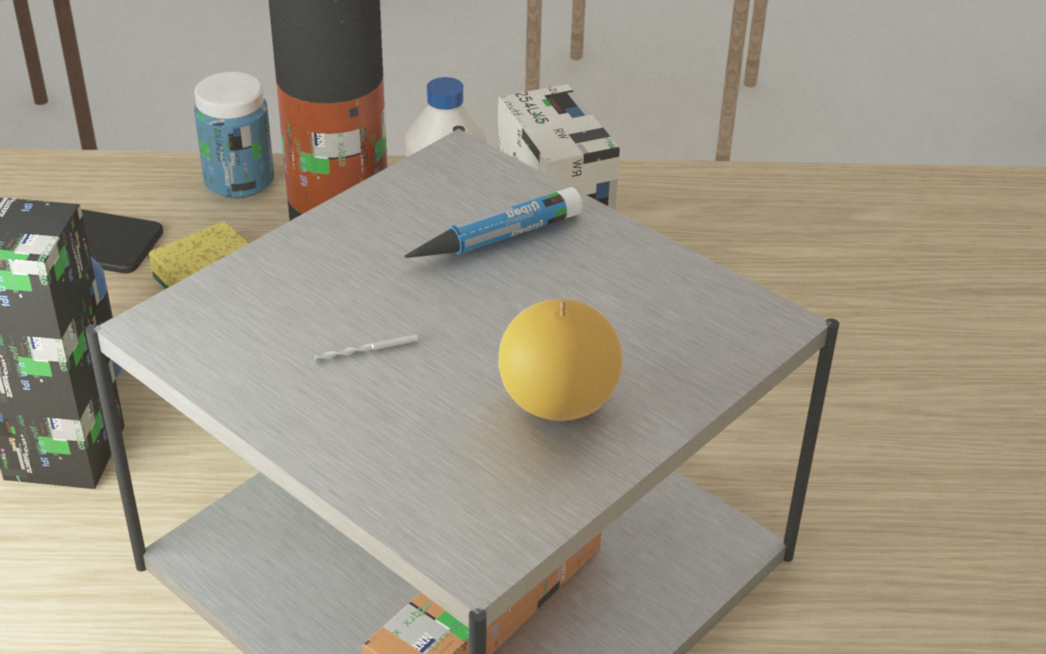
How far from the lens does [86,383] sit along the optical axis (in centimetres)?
105.2

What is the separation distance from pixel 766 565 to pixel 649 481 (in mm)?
243

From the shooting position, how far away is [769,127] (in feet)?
10.10

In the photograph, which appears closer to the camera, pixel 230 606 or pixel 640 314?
pixel 640 314

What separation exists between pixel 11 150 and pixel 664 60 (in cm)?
205.3

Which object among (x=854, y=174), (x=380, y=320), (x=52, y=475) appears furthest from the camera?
(x=854, y=174)

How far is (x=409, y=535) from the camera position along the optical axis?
778mm

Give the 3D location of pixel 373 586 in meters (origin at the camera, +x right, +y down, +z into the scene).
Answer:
(-0.099, 0.172, 1.005)

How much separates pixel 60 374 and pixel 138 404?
145 mm

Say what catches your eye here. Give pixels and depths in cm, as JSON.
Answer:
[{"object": "box", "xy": [49, 348], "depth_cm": 100.6}]

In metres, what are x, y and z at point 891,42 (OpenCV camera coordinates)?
(0.818, -0.631, 3.363)

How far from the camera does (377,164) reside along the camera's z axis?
1274 mm

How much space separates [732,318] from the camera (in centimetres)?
92.1

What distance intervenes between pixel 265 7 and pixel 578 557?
2648 millimetres

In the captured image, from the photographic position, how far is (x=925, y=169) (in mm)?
1436

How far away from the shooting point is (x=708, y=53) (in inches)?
130.28

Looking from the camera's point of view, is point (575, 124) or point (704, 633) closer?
point (704, 633)

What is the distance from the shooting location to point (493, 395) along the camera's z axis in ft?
2.83
